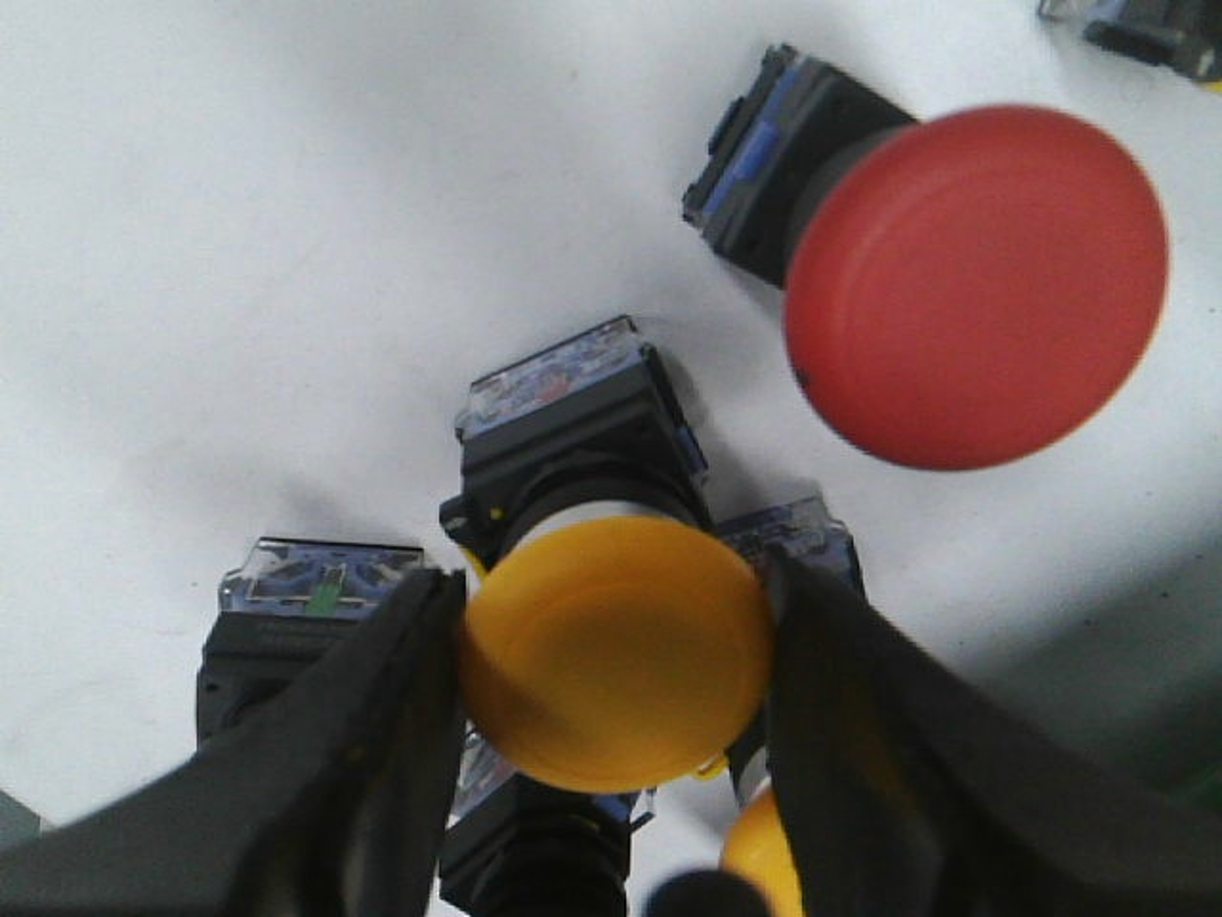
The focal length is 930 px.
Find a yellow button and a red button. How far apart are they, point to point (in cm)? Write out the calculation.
Yellow button: at (617, 639), depth ≈ 10.8 cm
Red button: at (978, 276), depth ≈ 9.2 cm
Offset in the image plane ≈ 5.3 cm
Depth offset = 10.8 − 9.2 = 1.6 cm
Straight-line distance = √(offset in the image plane² + depth offset²) = √(5.3² + 1.6²) = 5.5 cm
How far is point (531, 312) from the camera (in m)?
0.171
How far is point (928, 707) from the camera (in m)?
0.083
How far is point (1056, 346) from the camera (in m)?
0.096
